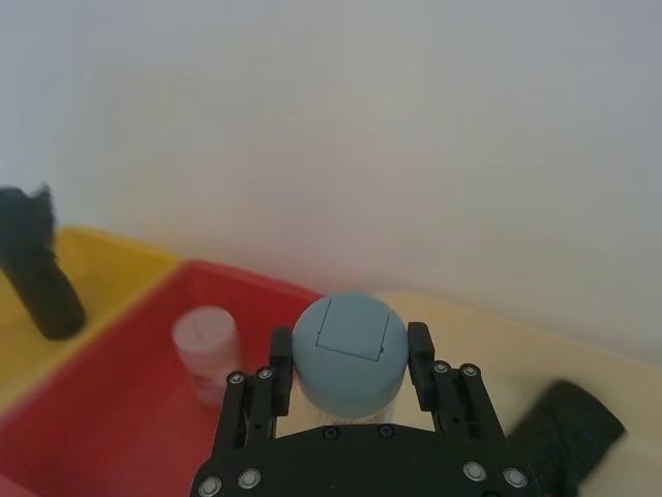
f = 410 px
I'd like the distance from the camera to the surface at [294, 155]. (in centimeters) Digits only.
42.1
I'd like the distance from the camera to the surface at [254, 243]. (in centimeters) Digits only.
51.5
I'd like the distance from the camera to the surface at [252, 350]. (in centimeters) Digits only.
43.8
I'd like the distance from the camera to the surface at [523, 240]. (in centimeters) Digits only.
34.7
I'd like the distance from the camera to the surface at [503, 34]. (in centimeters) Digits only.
26.7
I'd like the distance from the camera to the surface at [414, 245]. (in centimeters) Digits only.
40.7
